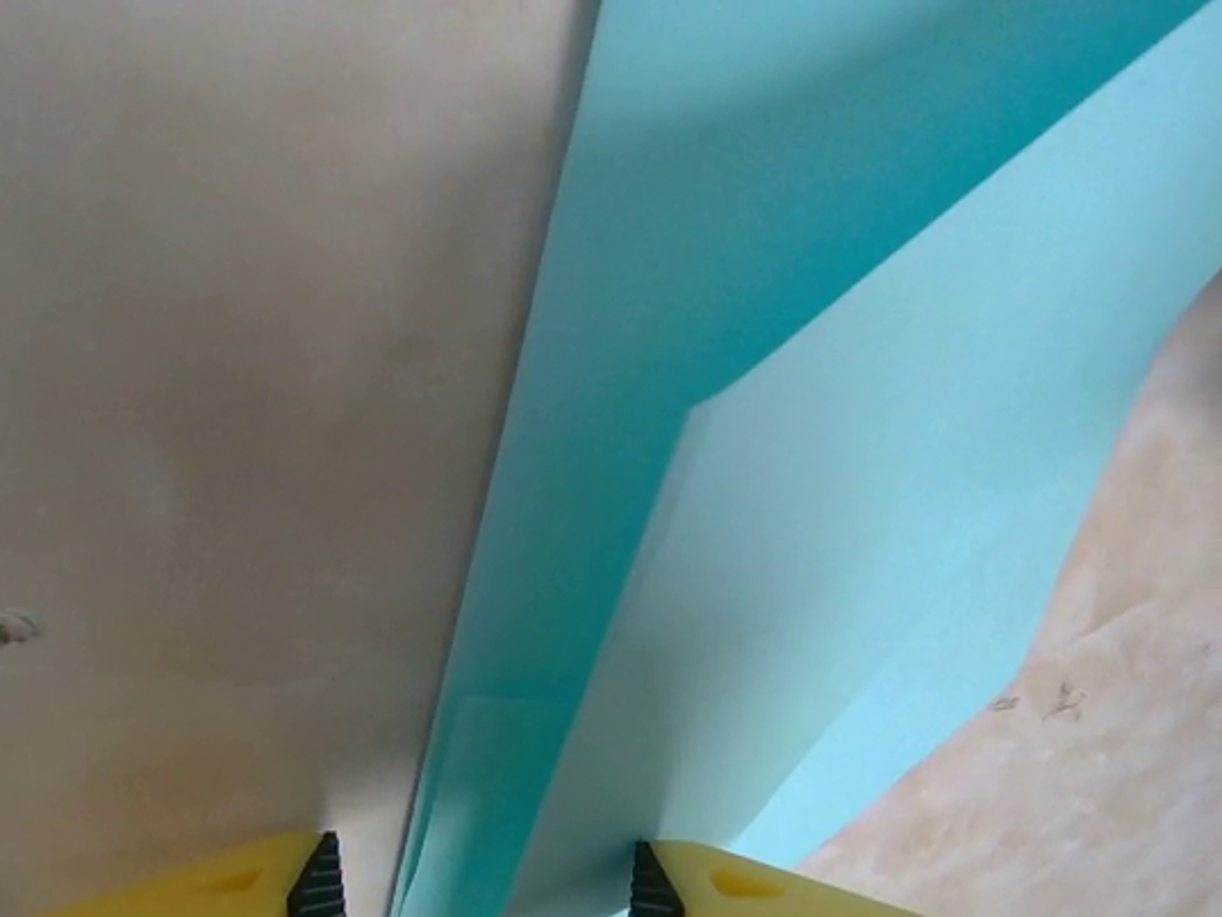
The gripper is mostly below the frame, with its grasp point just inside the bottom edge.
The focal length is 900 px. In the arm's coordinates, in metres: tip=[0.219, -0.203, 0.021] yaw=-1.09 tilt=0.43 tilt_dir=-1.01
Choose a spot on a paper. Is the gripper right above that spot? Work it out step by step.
Paper: at (802, 130)
Going straight down, the gripper lands at: (457, 830)
Gap right in the picture: about 0.033 m
Gap up in the picture: about 0.072 m
Picture right, in the arm's axes = (cos(yaw), sin(yaw)) = (cos(-1.09), sin(-1.09)) = (0.462, -0.887)
Picture up, in the arm's axes = (-sin(yaw), cos(yaw)) = (0.887, 0.462)
Move = gap right * picture right + gap up * picture up = 0.033 * (0.462, -0.887) + 0.072 * (0.887, 0.462) = (0.079, 0.004) m
New position = tip + move = (0.219, -0.203) + (0.079, 0.004) = (0.298, -0.199) m
Length of the move = sqrt(0.079^2 + 0.004^2) = 0.079 m
Lined up (within 0.02 m)? 0.079 >= 0.02, so no
